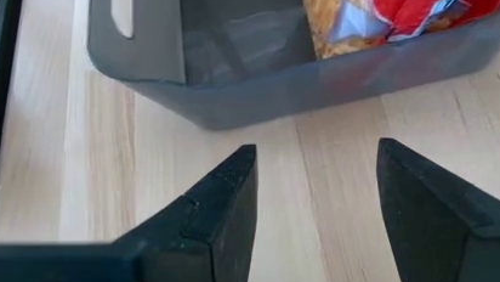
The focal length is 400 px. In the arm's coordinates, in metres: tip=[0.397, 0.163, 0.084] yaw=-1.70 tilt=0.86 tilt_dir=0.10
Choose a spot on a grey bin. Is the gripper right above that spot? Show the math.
Grey bin: at (251, 62)
Where the gripper would land: (343, 219)
Gap right in the picture ≈ -0.046 m
Gap up in the picture ≈ 0.092 m
Picture right, in the arm's axes = (cos(yaw), sin(yaw)) = (cos(-1.70), sin(-1.70)) = (-0.129, -0.992)
Picture up, in the arm's axes = (-sin(yaw), cos(yaw)) = (0.992, -0.129)
Move = gap right × picture right + gap up × picture up = -0.046 × (-0.129, -0.992) + 0.092 × (0.992, -0.129) = (0.097, 0.034) m
Target = tip + move = (0.397, 0.163) + (0.097, 0.034) = (0.494, 0.197) m
Length of the move = √(0.097² + 0.034²) = 0.103 m
Lined up (within 0.02 m)? 0.103 ≥ 0.02, so no
